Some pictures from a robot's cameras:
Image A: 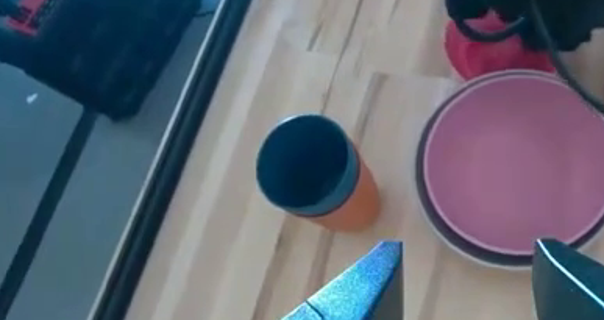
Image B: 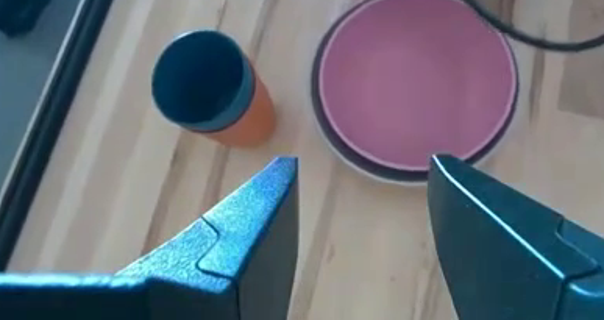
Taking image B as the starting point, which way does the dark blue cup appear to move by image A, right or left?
right
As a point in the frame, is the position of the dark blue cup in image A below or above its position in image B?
below
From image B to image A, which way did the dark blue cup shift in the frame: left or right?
right
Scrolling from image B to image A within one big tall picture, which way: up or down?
up
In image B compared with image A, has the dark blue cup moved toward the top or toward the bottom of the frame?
toward the top
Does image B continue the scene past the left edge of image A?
no
